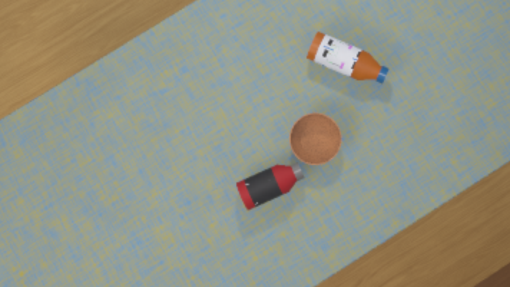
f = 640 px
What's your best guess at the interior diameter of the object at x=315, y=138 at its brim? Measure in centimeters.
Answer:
8.6
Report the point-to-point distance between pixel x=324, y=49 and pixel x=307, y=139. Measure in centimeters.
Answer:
16.3
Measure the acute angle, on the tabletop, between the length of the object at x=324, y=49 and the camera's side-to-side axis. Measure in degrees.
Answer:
25
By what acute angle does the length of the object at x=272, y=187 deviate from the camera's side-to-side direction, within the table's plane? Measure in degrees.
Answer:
24
